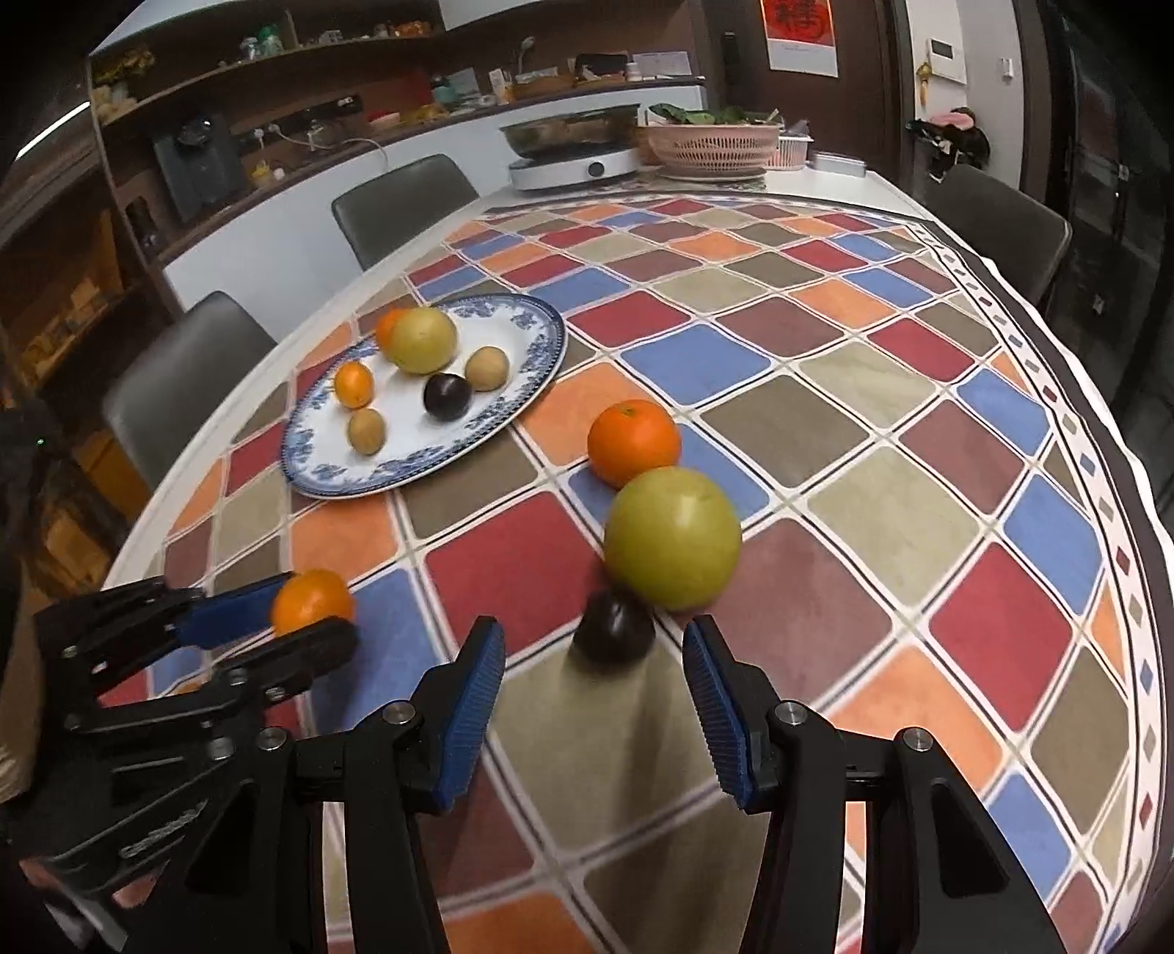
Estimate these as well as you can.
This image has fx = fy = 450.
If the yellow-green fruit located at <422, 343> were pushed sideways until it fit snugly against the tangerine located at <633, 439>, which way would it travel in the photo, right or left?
Right

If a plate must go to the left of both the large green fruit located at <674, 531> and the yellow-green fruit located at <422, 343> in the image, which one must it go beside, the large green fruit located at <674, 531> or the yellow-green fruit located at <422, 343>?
The yellow-green fruit

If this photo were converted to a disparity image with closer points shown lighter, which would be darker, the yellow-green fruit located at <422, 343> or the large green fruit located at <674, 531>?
The yellow-green fruit

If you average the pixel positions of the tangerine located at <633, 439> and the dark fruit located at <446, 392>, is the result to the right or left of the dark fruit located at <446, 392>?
Right

